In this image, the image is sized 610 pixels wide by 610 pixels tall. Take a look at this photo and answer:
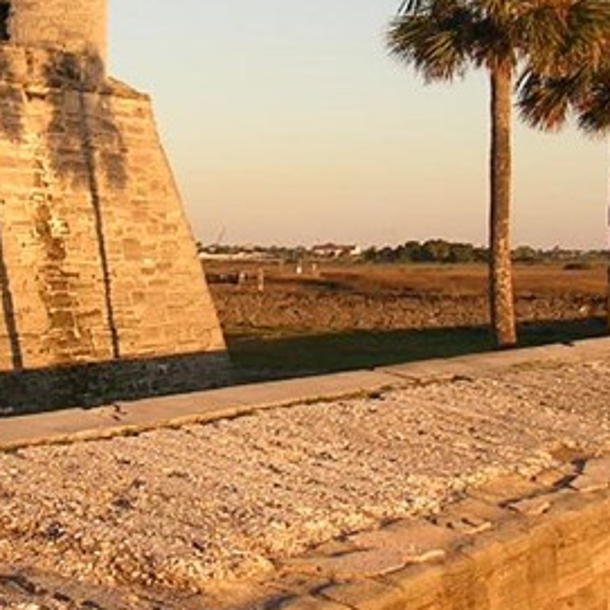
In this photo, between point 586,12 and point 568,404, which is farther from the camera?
point 586,12

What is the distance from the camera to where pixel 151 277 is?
19315mm

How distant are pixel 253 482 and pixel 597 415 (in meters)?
4.54

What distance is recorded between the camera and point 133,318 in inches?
738

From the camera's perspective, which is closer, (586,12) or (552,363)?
(552,363)

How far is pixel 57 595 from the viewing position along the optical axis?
17.0 feet

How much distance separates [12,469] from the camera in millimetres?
7103

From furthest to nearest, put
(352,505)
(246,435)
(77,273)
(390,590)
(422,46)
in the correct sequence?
(422,46)
(77,273)
(246,435)
(352,505)
(390,590)

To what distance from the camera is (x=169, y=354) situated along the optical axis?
19.3 meters

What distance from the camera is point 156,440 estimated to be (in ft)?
27.0

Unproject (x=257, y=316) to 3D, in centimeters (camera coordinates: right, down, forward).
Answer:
(-119, 29, 3644)

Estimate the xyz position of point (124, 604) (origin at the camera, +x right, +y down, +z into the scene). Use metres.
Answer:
(-0.65, 1.07, 5.17)

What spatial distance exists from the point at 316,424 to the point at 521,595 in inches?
108

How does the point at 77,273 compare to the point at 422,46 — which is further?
the point at 422,46

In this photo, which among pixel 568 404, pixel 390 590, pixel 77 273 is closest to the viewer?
pixel 390 590

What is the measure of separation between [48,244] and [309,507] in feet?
36.9

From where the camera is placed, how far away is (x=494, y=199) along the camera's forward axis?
22.1 meters

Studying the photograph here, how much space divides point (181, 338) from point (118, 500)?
12.9 m

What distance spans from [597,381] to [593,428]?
272 centimetres

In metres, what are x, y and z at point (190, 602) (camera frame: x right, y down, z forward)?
(-0.43, 1.11, 5.38)

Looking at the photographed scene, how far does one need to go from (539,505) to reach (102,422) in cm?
263

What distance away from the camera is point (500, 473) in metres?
8.40

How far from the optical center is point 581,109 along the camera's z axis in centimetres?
2725
